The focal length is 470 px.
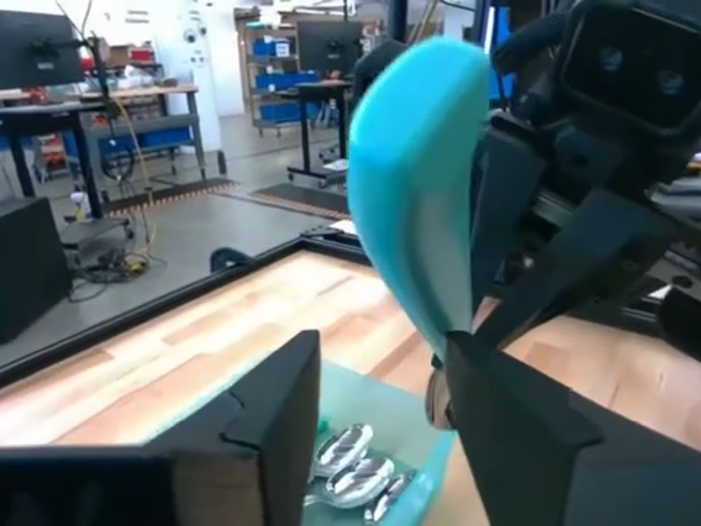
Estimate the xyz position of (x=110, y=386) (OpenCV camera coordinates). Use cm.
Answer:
(-26.4, 13.6, 51.0)

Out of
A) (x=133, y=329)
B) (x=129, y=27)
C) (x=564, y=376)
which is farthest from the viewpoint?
(x=129, y=27)

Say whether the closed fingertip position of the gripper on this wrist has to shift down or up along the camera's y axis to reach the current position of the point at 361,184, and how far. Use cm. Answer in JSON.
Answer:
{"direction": "up", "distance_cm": 3.5}

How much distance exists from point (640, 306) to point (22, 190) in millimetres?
3492

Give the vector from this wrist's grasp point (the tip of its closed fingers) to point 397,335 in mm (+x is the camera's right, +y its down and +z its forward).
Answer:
(51, 71, 484)

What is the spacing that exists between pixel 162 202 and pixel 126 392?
13.537 feet

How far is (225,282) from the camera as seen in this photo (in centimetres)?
74.3

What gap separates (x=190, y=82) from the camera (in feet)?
16.80

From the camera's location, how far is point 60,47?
2941 millimetres

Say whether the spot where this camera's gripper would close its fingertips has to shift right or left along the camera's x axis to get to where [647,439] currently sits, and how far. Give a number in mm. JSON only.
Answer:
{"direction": "right", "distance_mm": 30}

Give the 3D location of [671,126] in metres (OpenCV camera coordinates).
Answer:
(0.104, -0.044, 0.155)

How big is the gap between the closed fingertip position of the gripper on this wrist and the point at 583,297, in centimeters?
10.1

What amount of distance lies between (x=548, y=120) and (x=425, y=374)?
381mm

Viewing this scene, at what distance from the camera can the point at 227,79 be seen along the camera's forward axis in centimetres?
580.0

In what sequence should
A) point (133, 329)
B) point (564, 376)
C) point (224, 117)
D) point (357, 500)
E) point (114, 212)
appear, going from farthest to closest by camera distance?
1. point (224, 117)
2. point (114, 212)
3. point (133, 329)
4. point (564, 376)
5. point (357, 500)

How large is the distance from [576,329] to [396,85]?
0.58 m

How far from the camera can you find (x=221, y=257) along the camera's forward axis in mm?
785

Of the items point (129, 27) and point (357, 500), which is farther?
point (129, 27)

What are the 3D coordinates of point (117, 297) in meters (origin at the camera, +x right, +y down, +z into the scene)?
(-1.306, 0.193, 2.613)

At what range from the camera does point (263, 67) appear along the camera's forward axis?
5.80 metres

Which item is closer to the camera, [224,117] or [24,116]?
[24,116]

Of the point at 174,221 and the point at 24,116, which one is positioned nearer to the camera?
the point at 24,116

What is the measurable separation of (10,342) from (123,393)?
218.1 cm

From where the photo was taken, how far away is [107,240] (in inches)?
133.86

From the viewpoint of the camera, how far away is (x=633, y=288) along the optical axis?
0.16 m

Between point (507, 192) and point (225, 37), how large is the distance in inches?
247.98

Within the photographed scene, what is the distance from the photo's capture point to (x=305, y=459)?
0.09 meters
